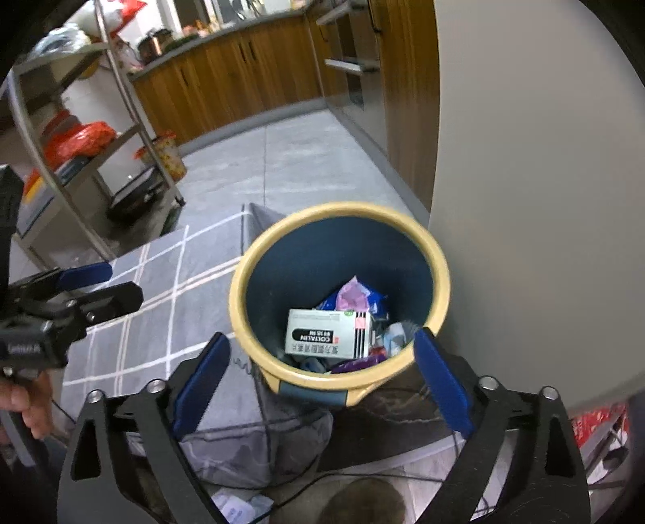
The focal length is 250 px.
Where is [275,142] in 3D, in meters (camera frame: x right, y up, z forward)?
(-0.268, 0.676, 1.226)

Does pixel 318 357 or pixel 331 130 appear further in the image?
pixel 331 130

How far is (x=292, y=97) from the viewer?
53.59 inches

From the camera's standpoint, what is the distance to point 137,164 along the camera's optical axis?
1.029m

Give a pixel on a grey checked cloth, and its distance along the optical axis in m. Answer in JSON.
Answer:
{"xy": [161, 282], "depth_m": 0.379}

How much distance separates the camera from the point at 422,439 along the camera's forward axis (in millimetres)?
342

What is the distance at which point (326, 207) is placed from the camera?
14.05 inches

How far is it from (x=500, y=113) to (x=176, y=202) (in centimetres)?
119.0

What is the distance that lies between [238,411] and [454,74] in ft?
1.319

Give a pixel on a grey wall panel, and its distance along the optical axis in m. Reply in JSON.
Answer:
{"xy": [524, 202], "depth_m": 0.139}

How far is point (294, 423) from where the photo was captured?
24.8 cm

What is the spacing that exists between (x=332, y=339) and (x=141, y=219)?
3.078 feet

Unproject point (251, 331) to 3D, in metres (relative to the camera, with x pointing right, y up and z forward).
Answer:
(-0.080, -0.072, 0.260)

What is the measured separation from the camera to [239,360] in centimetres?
26.1

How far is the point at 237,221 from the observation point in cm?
42.9

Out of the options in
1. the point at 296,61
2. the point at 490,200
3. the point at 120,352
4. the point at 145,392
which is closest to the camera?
the point at 145,392

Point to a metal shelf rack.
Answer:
(95, 165)

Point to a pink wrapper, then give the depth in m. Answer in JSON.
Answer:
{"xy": [355, 296], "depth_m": 0.374}

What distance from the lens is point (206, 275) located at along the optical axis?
1.191 ft

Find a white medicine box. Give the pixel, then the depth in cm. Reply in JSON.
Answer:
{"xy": [323, 333], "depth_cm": 36.1}

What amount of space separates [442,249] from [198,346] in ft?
1.151

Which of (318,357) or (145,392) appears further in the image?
(318,357)
